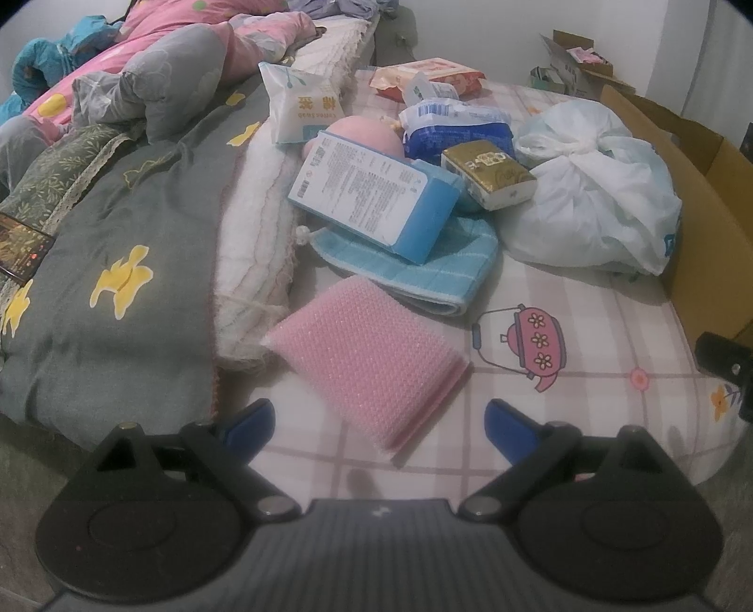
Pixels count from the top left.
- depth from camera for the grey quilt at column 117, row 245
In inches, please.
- 10.2 in
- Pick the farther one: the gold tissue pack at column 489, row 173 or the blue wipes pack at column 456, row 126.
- the blue wipes pack
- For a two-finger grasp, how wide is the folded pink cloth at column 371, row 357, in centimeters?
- 10.8 cm
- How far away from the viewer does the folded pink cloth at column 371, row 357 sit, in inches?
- 8.6 in
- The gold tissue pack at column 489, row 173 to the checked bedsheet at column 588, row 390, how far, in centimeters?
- 19.1 cm
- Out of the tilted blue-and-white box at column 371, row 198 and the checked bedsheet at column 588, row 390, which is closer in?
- the checked bedsheet
